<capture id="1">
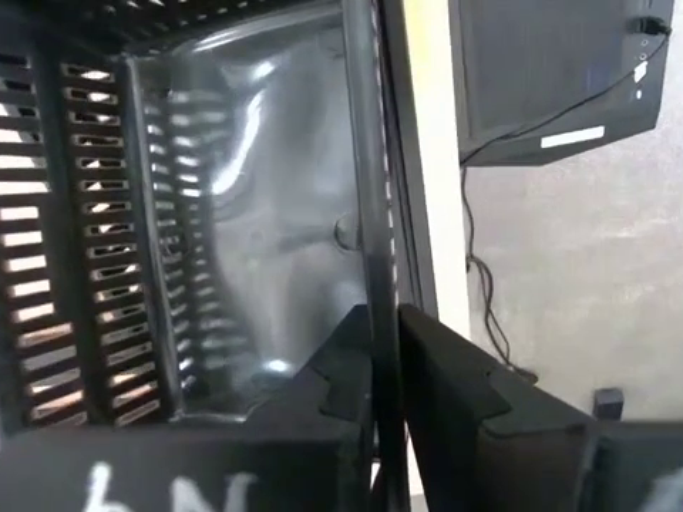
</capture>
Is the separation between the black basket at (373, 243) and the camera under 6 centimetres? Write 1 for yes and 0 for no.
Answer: 0
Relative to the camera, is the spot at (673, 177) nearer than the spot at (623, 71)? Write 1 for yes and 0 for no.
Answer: 0
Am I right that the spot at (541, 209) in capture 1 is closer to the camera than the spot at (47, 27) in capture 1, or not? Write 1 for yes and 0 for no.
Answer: 0
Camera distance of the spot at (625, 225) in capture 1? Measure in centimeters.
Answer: The camera is 101.4 centimetres from the spot at (625, 225) in capture 1.
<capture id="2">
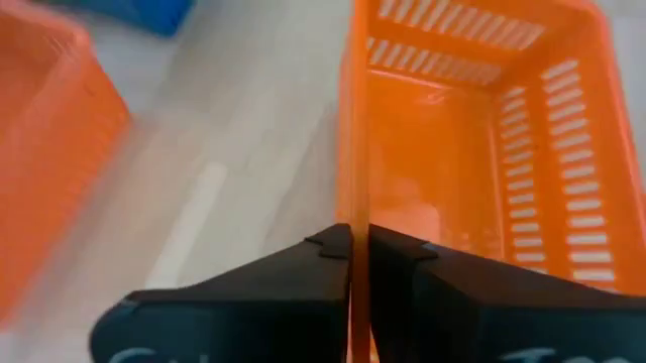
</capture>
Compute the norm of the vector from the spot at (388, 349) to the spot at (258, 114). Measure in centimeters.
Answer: Just about 11.0 centimetres.
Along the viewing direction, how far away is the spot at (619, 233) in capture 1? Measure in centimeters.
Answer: About 102.3 centimetres from the camera.
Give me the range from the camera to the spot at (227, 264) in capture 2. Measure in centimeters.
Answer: About 13.1 centimetres.
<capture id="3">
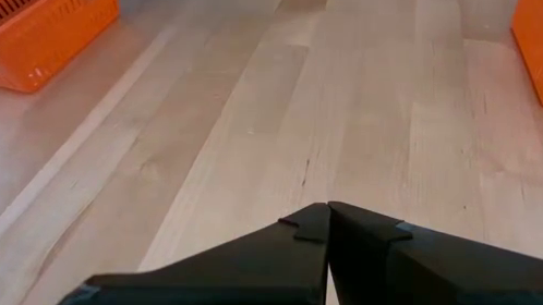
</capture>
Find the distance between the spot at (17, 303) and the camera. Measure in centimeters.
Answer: Looks like 18.2 centimetres.
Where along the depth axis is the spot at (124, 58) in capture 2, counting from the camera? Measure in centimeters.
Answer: Its depth is about 14.9 centimetres.
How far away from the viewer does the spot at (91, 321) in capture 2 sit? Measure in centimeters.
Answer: Its depth is about 12.6 centimetres.
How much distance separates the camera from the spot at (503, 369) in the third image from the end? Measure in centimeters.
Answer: 7.4 centimetres, roughly.
